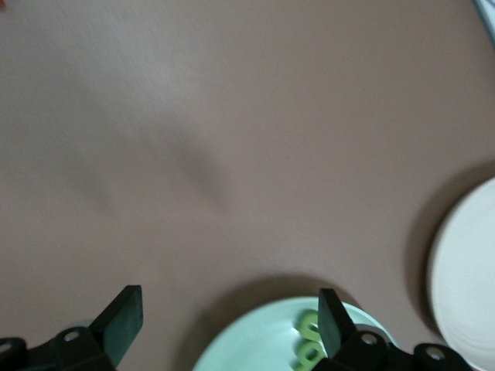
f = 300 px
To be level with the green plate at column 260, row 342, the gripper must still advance 92 millimeters.
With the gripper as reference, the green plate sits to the right.
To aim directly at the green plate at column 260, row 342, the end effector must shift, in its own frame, down.
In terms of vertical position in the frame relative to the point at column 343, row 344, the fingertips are further up.
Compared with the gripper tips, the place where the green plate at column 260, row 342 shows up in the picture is lower.
